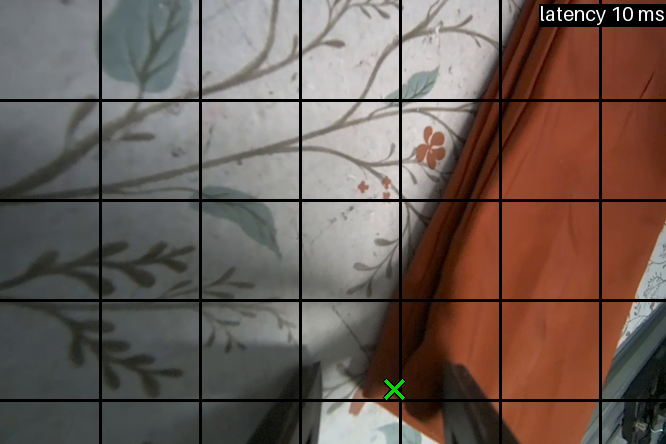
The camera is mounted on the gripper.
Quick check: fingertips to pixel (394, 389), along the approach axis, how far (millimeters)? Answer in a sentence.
Counting only the direction the gripper points, pixel (394, 389) is ahead of the jaw tips by 8 millimetres.
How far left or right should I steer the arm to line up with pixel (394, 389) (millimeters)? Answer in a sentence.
Taken left-right from the claw, pixel (394, 389) is located 6 millimetres right.
